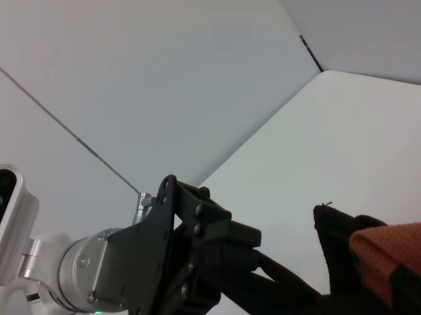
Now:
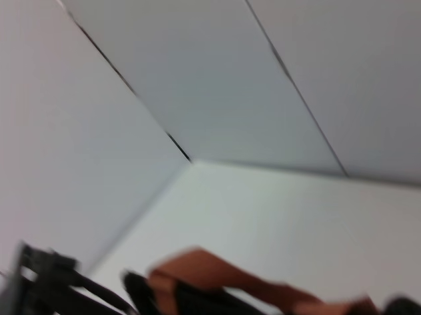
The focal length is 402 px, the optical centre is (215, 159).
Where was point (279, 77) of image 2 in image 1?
out of view
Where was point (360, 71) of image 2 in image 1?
out of view
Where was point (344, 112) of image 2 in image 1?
out of view
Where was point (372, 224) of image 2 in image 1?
out of view
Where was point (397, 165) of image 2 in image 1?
out of view
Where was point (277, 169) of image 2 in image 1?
out of view
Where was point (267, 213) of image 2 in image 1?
out of view
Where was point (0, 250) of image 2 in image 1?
[125, 156]
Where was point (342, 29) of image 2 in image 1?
out of view
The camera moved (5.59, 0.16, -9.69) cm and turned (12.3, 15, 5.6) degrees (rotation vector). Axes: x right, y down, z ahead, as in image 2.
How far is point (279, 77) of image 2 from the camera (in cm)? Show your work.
Match in image 1: out of view, so can't triangulate
Estimated depth ≈ 49.7 cm
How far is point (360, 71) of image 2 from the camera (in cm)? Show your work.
Match in image 1: out of view, so can't triangulate
Estimated depth ≈ 40.8 cm
